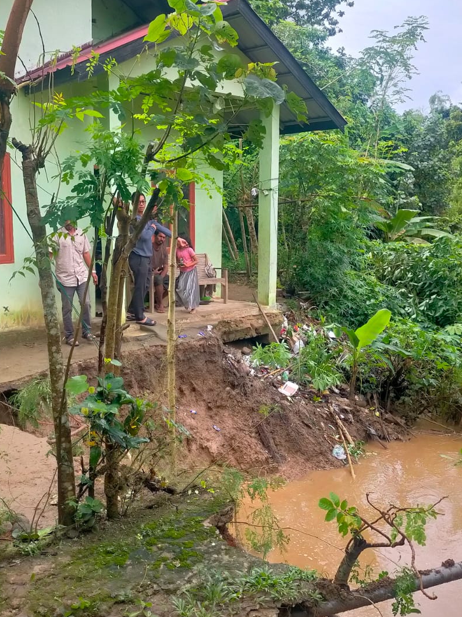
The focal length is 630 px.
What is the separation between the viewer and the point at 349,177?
454 inches

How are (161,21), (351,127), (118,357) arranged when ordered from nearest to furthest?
(161,21) < (118,357) < (351,127)

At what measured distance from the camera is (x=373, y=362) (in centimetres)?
942

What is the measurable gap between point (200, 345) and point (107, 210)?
15.5 feet

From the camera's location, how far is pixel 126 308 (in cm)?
872

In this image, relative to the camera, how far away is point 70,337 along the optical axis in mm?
7893

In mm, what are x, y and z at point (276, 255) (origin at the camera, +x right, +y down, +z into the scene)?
(770, -894, 10726)

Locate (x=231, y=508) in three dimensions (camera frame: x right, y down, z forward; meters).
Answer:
(0.00, 1.35, 4.24)

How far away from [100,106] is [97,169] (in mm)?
1619

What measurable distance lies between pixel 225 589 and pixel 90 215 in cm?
212

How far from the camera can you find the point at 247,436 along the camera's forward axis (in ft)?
26.3

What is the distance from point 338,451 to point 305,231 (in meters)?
4.83

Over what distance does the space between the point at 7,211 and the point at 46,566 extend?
5851 mm

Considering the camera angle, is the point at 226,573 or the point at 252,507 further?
the point at 252,507

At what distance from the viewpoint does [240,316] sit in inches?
374

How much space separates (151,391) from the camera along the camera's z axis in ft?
24.4

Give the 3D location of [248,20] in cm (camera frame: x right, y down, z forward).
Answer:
(24, -408, 906)

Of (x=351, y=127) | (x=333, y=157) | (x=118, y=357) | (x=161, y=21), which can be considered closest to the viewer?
(x=161, y=21)

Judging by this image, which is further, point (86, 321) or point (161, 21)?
point (86, 321)

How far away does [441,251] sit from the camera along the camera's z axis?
12704mm

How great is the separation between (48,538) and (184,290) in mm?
6005

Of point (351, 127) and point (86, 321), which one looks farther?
point (351, 127)

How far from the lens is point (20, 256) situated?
841cm
